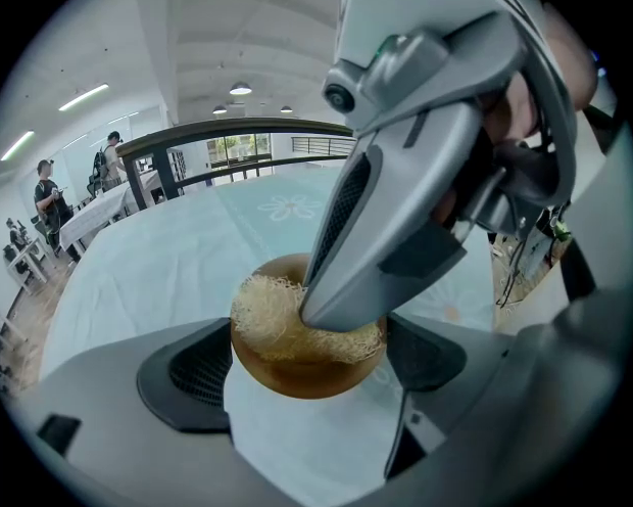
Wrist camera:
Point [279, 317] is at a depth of 9.8cm.
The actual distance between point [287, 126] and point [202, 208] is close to 67.3cm.
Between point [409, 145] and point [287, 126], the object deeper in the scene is point [287, 126].
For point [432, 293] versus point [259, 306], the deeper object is point [432, 293].
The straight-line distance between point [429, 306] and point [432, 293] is 2.4cm.
